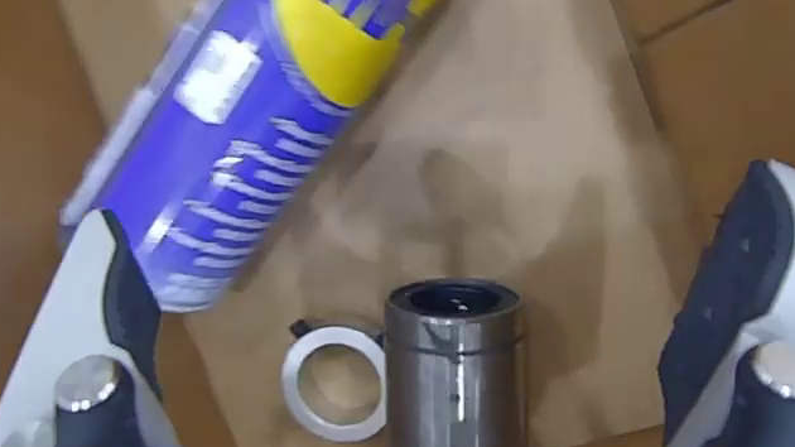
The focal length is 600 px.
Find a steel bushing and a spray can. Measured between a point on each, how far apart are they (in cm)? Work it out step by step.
Steel bushing: at (453, 395), depth ≈ 19.8 cm
Spray can: at (292, 42), depth ≈ 18.2 cm
Offset across the image ≈ 12.3 cm
Depth offset = 19.8 - 18.2 = 1.6 cm
Total distance = √(offset across the image² + depth offset²) = √(12.3² + 1.6²) = 12.4 cm
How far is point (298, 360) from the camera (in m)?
0.24
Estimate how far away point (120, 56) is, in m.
0.26
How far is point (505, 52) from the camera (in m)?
0.24
